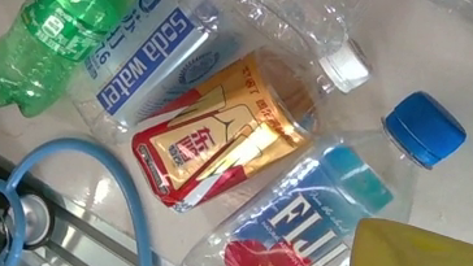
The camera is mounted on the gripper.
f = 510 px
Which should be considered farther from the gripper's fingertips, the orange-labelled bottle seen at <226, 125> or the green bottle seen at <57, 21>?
The green bottle
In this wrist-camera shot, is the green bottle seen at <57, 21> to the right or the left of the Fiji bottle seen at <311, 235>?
Left
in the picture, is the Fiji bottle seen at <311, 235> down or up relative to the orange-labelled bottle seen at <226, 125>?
Down
